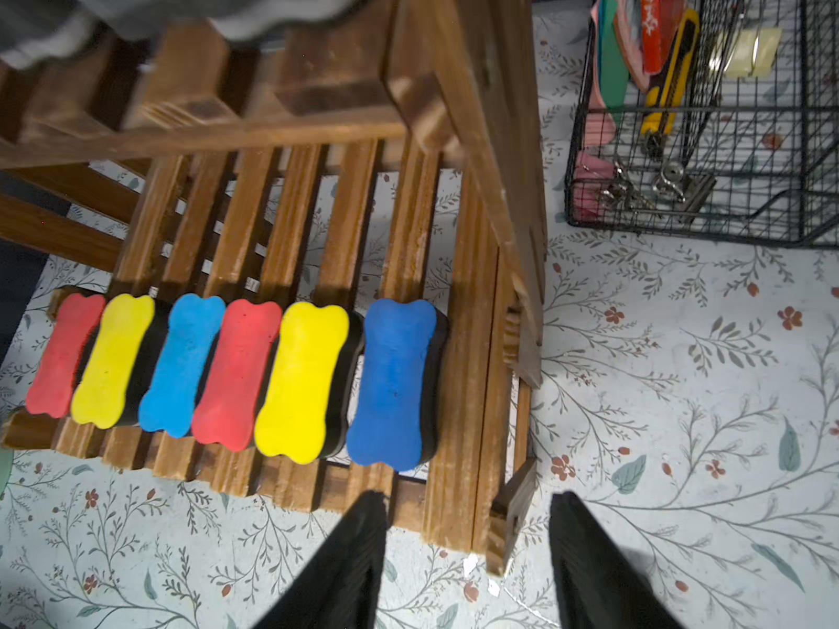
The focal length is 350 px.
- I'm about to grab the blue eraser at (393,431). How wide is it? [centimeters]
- 4 centimeters
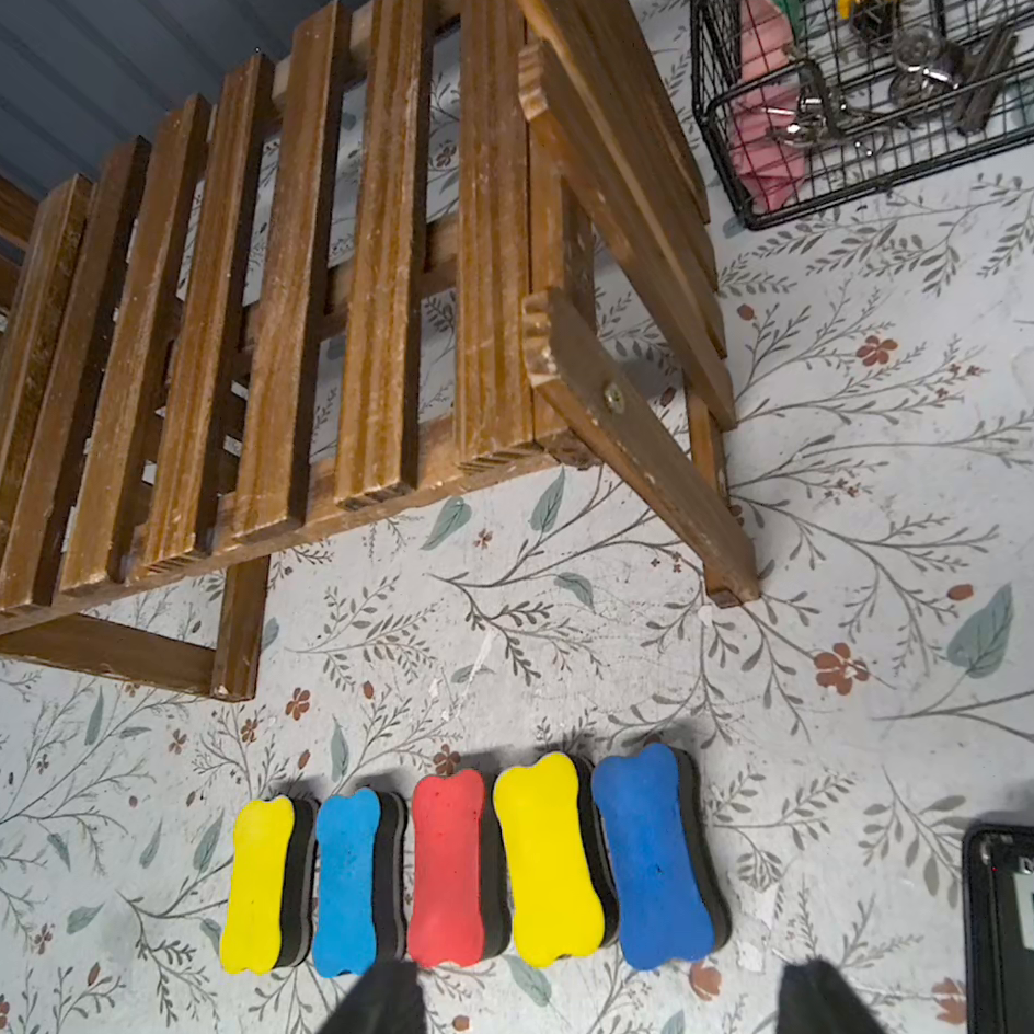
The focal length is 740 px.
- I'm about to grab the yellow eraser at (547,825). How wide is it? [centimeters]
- 4 centimeters
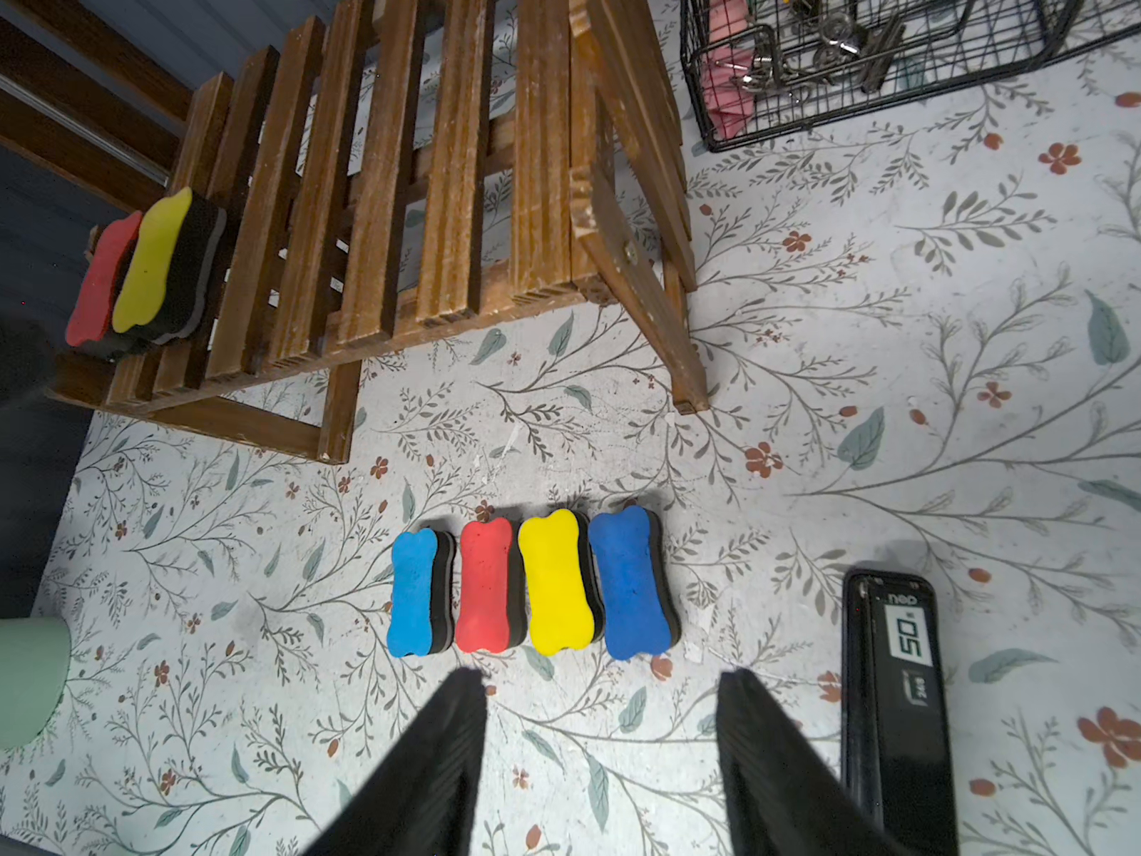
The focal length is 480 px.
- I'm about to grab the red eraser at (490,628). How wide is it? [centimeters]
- 4 centimeters
